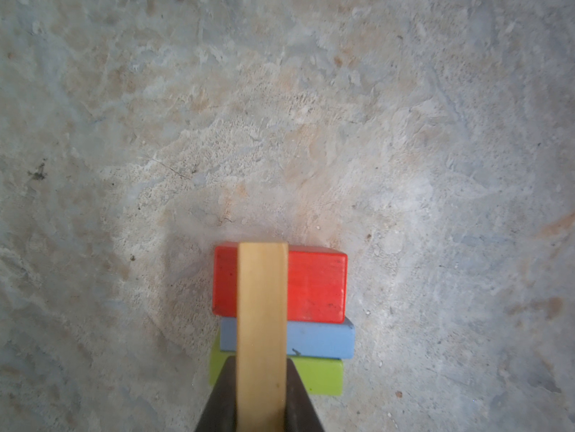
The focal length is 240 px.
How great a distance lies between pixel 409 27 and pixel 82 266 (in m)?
0.221

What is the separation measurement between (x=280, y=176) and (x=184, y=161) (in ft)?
0.180

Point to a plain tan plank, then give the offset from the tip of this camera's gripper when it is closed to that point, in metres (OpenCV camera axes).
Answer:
(262, 318), offset (0.006, -0.028, -0.022)

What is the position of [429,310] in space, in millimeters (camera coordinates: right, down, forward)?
(78, 50, 145)

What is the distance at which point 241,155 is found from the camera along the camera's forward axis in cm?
13.5

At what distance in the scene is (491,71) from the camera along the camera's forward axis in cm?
15.2

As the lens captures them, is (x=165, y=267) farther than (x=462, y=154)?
No

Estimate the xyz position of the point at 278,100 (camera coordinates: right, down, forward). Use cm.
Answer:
(-0.6, -6.0, 13.8)

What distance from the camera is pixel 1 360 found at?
0.116 metres

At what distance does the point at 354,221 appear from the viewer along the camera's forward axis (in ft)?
0.464

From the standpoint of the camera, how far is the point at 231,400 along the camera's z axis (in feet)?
0.214

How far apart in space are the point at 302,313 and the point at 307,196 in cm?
6.0

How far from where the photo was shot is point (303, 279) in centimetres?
10.8

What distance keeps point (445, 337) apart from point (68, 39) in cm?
26.5

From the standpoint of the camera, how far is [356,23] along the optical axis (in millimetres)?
144

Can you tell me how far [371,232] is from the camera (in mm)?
142
